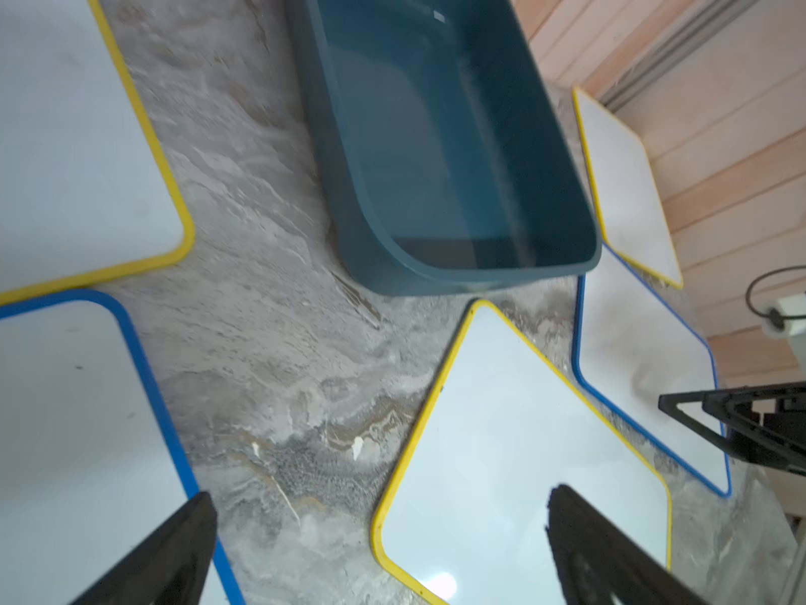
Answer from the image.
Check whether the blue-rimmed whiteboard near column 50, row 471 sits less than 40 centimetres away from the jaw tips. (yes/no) Yes.
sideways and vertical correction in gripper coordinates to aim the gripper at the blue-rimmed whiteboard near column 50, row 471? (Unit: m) Left 0.145 metres, down 0.037 metres.
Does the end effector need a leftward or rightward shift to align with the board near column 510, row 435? Right.
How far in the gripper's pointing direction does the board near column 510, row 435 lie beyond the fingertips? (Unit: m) 0.142 metres.
